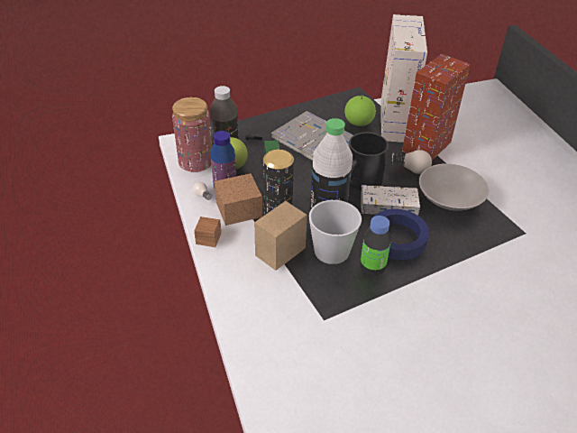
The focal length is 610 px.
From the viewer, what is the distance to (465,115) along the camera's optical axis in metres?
1.403

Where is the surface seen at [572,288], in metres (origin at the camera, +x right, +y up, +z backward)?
(0.479, -0.121, -1.032)

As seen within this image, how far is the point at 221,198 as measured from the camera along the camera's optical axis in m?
1.101

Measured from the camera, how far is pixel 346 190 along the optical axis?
42.09 inches

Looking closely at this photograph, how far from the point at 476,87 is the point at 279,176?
691mm

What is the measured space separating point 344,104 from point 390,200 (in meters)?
0.372

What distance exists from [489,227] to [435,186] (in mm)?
137

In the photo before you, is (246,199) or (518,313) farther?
(246,199)

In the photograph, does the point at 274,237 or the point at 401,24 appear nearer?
the point at 274,237

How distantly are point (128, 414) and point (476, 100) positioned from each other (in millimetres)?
1340

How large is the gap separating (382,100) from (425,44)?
0.209 metres

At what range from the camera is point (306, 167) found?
4.114ft

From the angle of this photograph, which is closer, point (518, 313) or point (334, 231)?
point (518, 313)

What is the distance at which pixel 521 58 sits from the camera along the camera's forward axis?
4.661 ft

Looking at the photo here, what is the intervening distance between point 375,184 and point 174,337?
3.696 feet

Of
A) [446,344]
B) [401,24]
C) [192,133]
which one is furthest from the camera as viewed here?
[401,24]

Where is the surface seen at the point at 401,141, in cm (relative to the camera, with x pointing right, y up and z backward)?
(24.4, 16.3, -132.0)

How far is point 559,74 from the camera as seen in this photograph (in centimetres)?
131.4

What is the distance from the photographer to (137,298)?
217.8 cm

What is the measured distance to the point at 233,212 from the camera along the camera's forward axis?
1.109 meters

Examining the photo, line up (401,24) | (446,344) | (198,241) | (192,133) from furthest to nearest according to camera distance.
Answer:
(401,24) > (192,133) > (198,241) > (446,344)

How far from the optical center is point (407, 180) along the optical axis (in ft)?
4.030

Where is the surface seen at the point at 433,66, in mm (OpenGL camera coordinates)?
(281, 291, -1185)
